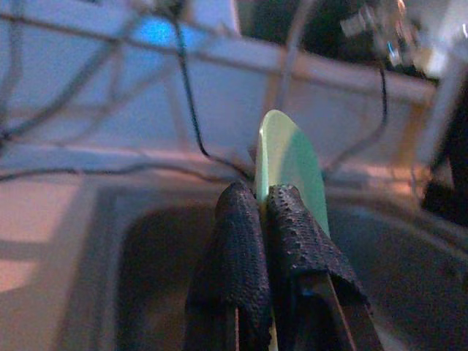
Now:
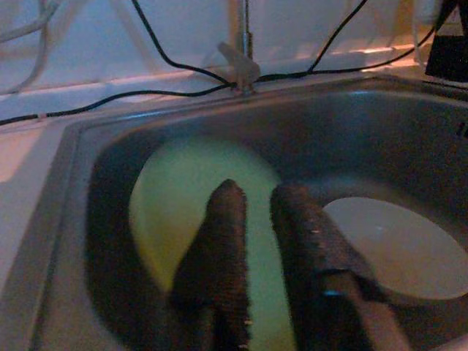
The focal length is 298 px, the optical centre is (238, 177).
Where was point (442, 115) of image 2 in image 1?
[432, 251]
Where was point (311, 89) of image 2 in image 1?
hidden
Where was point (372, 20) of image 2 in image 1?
[379, 148]
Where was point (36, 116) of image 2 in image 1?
[74, 171]
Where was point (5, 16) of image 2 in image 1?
[80, 87]
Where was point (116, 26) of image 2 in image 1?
[166, 110]
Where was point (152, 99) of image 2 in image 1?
[178, 175]
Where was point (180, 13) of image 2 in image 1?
[222, 111]
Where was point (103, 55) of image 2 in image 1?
[147, 131]
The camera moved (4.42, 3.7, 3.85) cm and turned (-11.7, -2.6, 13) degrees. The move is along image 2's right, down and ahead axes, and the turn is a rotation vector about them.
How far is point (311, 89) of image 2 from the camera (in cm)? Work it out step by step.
Match in image 1: hidden, so can't triangulate
Estimated depth ≈ 47.9 cm
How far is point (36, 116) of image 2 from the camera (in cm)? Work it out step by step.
Match in image 1: (74, 171)
Lens distortion: small
With the camera's turn undone = (74, 171) rotated by (11.7, 2.6, -13) degrees = (85, 146)
Shift in x = 85 - 36 = 49 px
Pixels from centre = 85 - 238 = -153 px
Depth = (focal length * move right - pixels from centre * move ahead) / shift = (298 * 4.42 - (-153) * 3.85) / 49 = (1317.16 - (-589.05)) / 49 = 1906.21 / 49 = 38.9 cm
